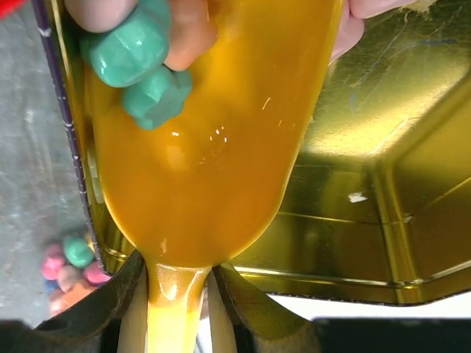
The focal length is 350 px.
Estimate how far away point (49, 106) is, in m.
0.14
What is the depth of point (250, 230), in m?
0.11
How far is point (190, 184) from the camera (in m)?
0.11
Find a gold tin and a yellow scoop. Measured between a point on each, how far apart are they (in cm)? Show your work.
Gold tin: at (372, 226), depth: about 20.1 cm
Yellow scoop: at (194, 185), depth: about 11.1 cm
Difference in the image plane: about 10.6 cm
Depth difference = 20.1 - 11.1 = 9.0 cm
Total distance = sqrt(difference in the image plane^2 + depth difference^2) = sqrt(10.6^2 + 9.0^2) = 13.9 cm
